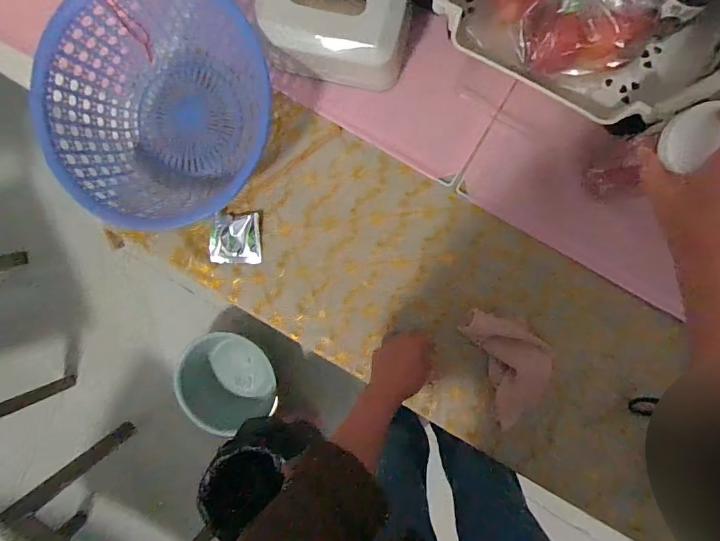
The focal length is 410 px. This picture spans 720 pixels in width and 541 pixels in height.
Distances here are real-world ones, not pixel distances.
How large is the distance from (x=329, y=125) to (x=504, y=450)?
0.525 meters

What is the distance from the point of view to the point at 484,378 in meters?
0.591

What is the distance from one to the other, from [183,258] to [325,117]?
299 millimetres

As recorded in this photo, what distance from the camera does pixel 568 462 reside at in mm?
583

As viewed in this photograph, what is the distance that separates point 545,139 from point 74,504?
1.349 metres

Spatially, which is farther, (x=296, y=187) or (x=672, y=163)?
(x=296, y=187)

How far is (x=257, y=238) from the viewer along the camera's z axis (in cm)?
60.5

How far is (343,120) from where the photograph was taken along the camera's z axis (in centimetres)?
56.9

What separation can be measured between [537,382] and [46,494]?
110.9 centimetres

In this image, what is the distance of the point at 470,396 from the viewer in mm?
593

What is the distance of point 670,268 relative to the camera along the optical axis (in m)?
0.514

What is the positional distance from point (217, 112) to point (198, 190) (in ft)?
0.383

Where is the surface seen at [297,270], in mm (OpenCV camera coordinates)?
(-92, 0, 612)

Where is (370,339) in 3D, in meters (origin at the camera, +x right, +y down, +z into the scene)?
(0.015, 0.102, 0.607)

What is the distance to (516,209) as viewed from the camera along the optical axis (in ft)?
1.873

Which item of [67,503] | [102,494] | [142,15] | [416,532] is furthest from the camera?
[102,494]

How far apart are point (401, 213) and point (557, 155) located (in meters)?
0.220

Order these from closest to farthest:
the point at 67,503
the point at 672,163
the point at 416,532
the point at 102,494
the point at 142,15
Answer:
the point at 672,163, the point at 142,15, the point at 416,532, the point at 67,503, the point at 102,494

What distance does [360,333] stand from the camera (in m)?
0.608

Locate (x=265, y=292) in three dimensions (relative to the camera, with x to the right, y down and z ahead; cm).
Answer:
(-14.2, 3.2, 61.8)

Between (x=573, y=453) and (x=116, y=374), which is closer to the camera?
(x=573, y=453)

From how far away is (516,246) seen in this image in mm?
572

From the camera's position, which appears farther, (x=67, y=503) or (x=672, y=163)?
(x=67, y=503)
